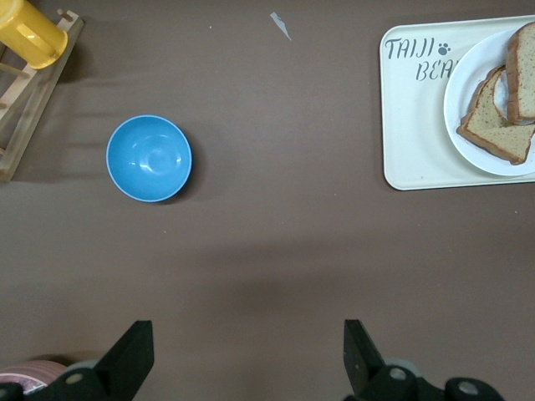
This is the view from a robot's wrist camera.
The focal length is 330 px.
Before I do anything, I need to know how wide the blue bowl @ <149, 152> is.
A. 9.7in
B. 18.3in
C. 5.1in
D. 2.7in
C
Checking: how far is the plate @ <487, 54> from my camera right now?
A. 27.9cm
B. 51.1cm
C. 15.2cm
B
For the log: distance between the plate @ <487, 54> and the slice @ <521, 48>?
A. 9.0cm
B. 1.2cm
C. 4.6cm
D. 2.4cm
C
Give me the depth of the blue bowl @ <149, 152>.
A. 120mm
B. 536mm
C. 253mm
B
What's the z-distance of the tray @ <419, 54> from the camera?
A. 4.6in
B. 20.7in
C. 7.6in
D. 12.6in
B
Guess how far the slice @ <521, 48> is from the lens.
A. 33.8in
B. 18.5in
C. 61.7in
B
